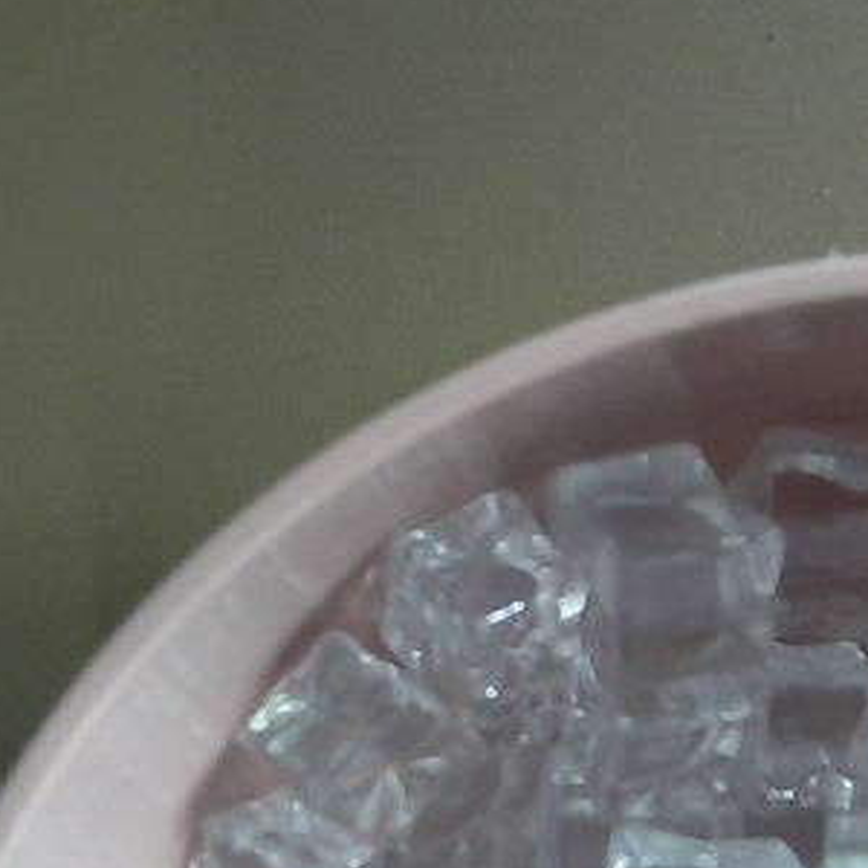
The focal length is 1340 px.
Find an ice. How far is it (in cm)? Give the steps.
Location: (852, 504)
Endpoints: (826, 639), (841, 440)
Span in the image = √((841 − 826)² + (639 − 440)²) = 200 px
Actual span ≈ 2.5 cm
Depth = focal length × actual span ÷ span in the image = 1340 × 2.5 ÷ 200 = 16.8 cm
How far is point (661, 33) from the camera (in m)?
0.207
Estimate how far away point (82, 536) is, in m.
0.213
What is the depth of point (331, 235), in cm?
20.9
